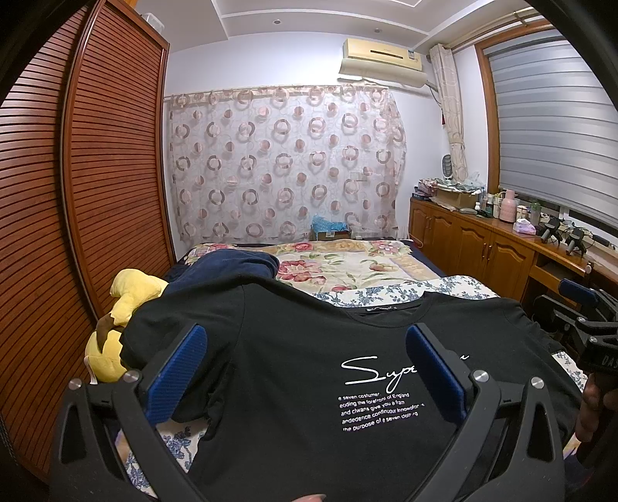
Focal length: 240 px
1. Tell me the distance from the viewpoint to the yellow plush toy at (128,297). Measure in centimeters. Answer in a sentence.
The yellow plush toy at (128,297) has a depth from the camera of 48.5 cm.
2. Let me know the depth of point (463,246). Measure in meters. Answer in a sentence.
Seen from the camera, point (463,246) lies at a depth of 1.506 m.
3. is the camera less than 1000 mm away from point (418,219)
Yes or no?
No.
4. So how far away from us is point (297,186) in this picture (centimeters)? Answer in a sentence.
From where the picture was taken, point (297,186) is about 210.3 cm away.
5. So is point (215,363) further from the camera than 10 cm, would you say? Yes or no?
Yes.
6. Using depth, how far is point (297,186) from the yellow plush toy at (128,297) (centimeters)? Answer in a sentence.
The distance separating point (297,186) and the yellow plush toy at (128,297) is roughly 182.3 cm.
